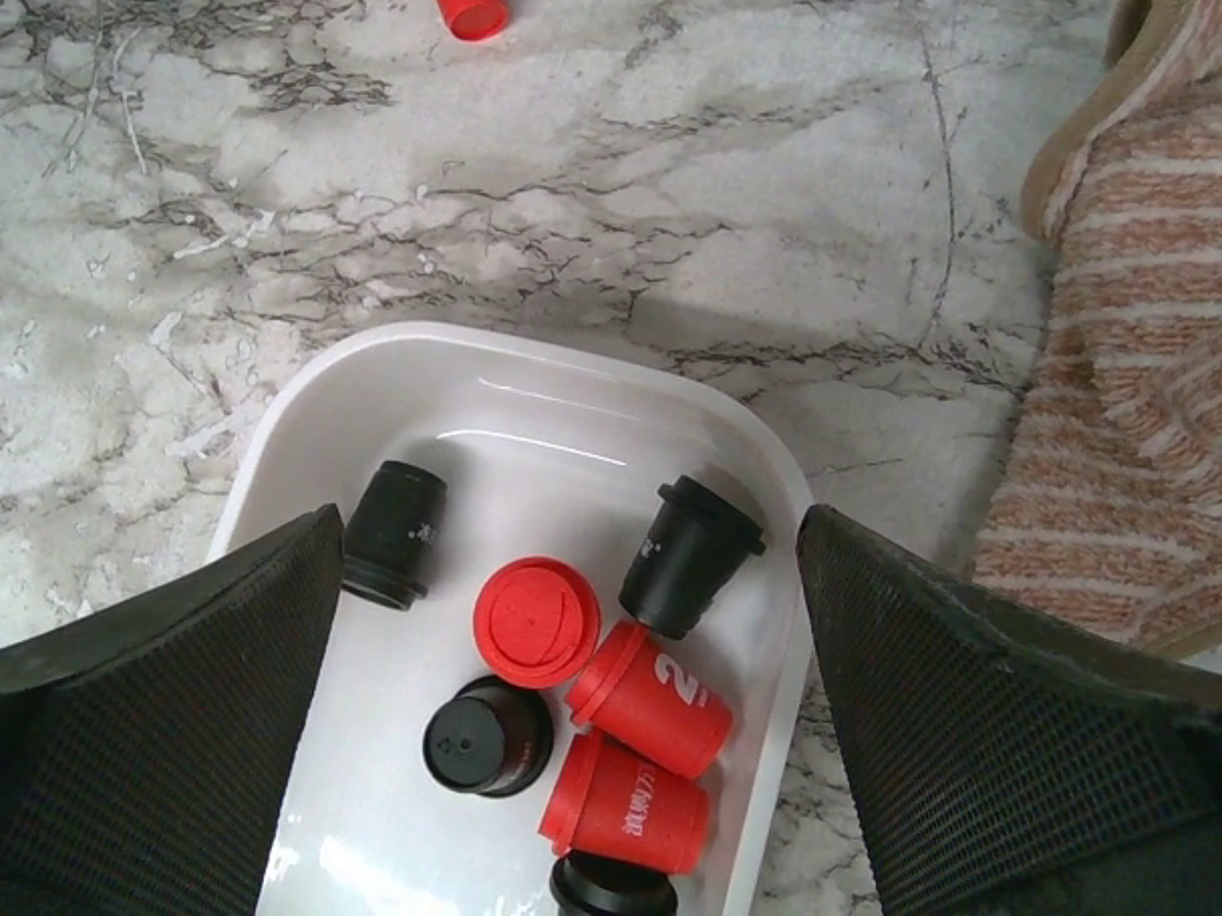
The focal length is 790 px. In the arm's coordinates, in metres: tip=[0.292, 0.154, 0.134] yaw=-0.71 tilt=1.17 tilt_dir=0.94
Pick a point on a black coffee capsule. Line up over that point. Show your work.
Black coffee capsule: at (701, 542)
Going straight down, the gripper lands at: (623, 583)
Error right in the picture: about 0.023 m
Error up in the picture: about 0.010 m
Picture right, in the arm's axes = (cos(yaw), sin(yaw)) = (cos(-0.71), sin(-0.71)) = (0.758, -0.652)
Picture up, in the arm's axes = (-sin(yaw), cos(yaw)) = (0.652, 0.758)
Move = error right * picture right + error up * picture up = 0.023 * (0.758, -0.652) + 0.010 * (0.652, 0.758) = (0.024, -0.007) m
New position = tip + move = (0.292, 0.154) + (0.024, -0.007) = (0.316, 0.147) m
Length of the move = sqrt(0.024^2 + (-0.007)^2) = 0.025 m
Lined up to begin with (within 0.02 m)? 0.025 >= 0.02, so no
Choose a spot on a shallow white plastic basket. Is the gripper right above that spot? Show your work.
Shallow white plastic basket: at (552, 443)
Going straight down, the gripper lands at: (623, 583)
Error right in the picture: about -0.026 m
Error up in the picture: about 0.049 m
Picture right, in the arm's axes = (cos(yaw), sin(yaw)) = (cos(-0.71), sin(-0.71)) = (0.758, -0.652)
Picture up, in the arm's axes = (-sin(yaw), cos(yaw)) = (0.652, 0.758)
Move = error right * picture right + error up * picture up = -0.026 * (0.758, -0.652) + 0.049 * (0.652, 0.758) = (0.012, 0.054) m
New position = tip + move = (0.292, 0.154) + (0.012, 0.054) = (0.304, 0.208) m
Length of the move = sqrt(0.012^2 + 0.054^2) = 0.055 m
Lined up (within 0.02 m)? 0.055 >= 0.02, so no
